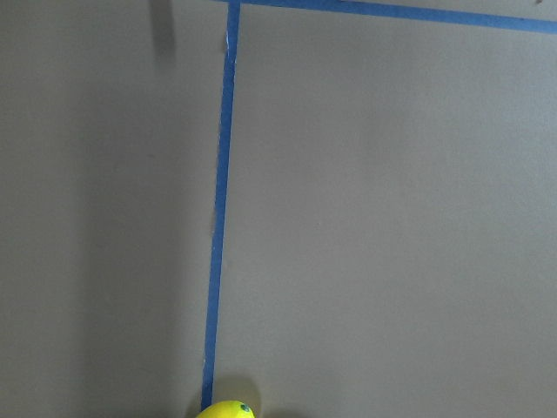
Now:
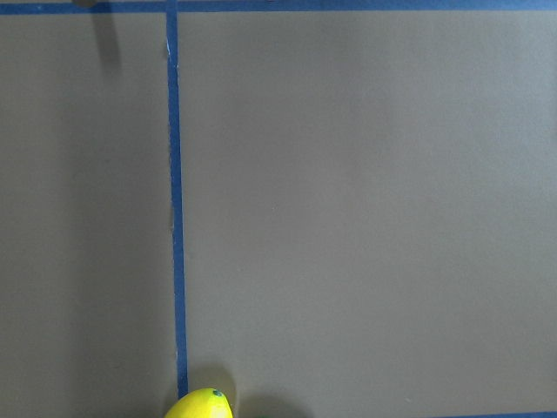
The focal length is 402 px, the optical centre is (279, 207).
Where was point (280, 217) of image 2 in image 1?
[326, 232]
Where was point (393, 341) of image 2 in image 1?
[428, 371]
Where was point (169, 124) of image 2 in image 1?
[220, 123]
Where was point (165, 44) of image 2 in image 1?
[224, 37]
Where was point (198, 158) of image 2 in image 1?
[247, 163]
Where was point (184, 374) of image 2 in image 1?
[209, 382]
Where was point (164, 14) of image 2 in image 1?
[226, 4]
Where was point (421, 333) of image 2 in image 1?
[457, 365]
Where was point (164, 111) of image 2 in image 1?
[216, 109]
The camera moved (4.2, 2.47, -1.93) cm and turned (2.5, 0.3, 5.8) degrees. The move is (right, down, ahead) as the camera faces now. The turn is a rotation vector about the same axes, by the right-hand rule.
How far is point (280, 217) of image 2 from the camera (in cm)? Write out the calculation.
In image 1: (326, 232)
Lens distortion: small
Without the rotation = (326, 232) rotated by (-2.5, -0.3, -5.8) degrees = (327, 245)
Shift in x = 327 − 280 = 47 px
Pixels from centre = 327 − 279 = 48 px
Depth = (focal length × move right − pixels from centre × move ahead) / shift = (402 × 4.2 − 48 × (-1.93)) / 47 = (1688.4 − (-92.64)) / 47 = 1781.04 / 47 = 37.9 cm
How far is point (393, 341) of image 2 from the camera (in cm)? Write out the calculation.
In image 1: (428, 371)
Lens distortion: small
Without the rotation = (428, 371) rotated by (-2.5, -0.3, -5.8) degrees = (445, 375)
Shift in x = 445 − 393 = 52 px
Pixels from centre = 445 − 279 = 166 px
Depth = (focal length × move right − pixels from centre × move ahead) / shift = (402 × 4.2 − 166 × (-1.93)) / 52 = (1688.4 − (-320.38)) / 52 = 2008.78 / 52 = 38.6 cm
